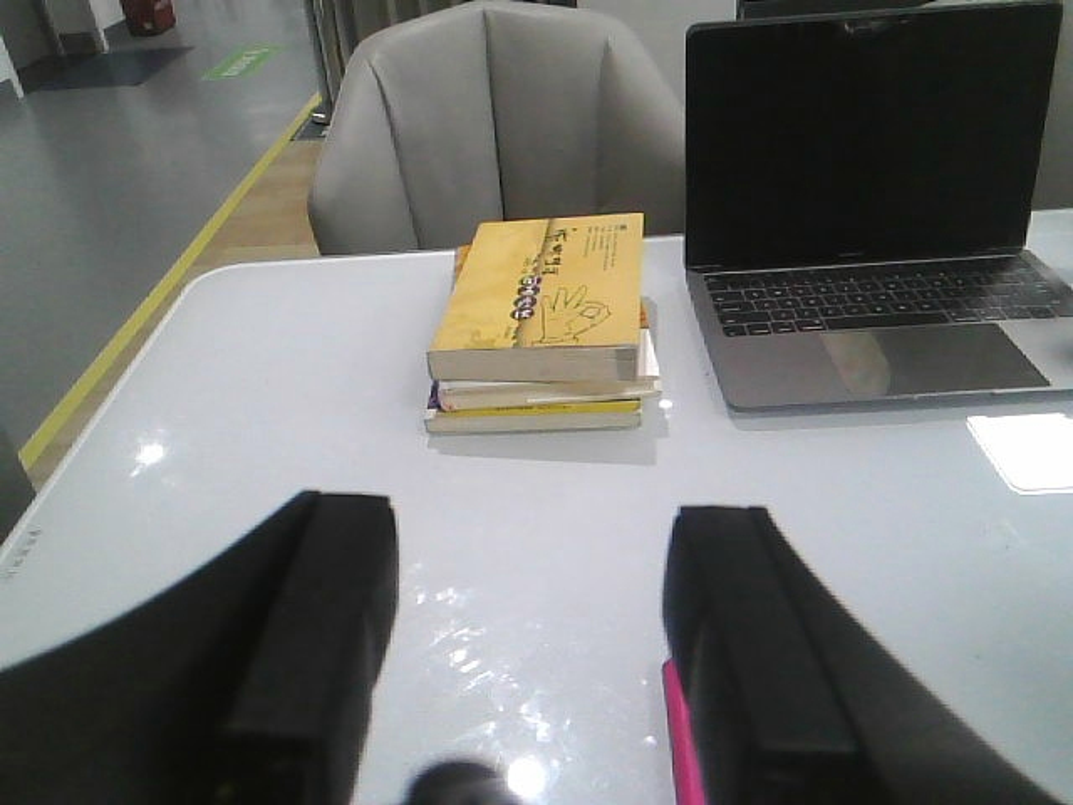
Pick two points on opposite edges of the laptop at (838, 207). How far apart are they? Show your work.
Actual span ≈ 29.7 cm
Edge pixels: (686, 215), (1031, 198)
Span in pixels = √((1031 - 686)² + (215 - 198)²) = 345 px
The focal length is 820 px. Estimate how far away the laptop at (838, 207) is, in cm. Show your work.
Distance from the camera = focal length · actual span / span in pixels = 820 · 29.7 / 345 = 70.6 cm
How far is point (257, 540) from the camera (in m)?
0.096
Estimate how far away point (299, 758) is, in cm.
7.4
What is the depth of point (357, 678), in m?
0.090
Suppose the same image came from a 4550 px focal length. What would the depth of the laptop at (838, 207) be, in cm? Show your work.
Distance from the camera = focal length · actual span / span in pixels = 4550 · 29.7 / 345 = 391.7 cm
